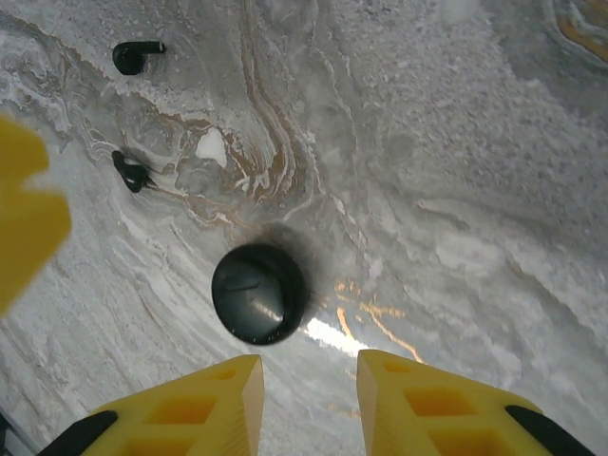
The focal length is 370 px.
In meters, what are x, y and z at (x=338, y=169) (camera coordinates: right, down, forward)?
(0.014, -0.025, 0.164)

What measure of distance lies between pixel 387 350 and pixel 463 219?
0.065 metres

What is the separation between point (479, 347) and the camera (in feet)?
0.476

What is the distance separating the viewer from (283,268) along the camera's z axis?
0.167 meters

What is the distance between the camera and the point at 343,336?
17.2cm

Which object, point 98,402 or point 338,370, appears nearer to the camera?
point 338,370

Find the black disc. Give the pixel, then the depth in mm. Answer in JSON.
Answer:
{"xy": [258, 293], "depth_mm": 165}

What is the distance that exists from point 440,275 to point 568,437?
9.6 centimetres

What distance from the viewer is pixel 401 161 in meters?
0.151

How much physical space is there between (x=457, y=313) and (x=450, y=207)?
4.2 cm

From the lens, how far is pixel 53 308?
280 mm

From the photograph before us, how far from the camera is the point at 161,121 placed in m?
0.208

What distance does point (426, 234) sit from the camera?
0.150 meters

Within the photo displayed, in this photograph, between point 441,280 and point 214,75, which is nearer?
point 441,280

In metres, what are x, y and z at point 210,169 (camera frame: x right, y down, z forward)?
(-0.050, -0.031, 0.196)

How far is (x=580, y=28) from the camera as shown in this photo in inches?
4.71

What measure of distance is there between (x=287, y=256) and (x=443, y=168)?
78 mm

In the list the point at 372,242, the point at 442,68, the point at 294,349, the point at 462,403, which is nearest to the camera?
the point at 462,403
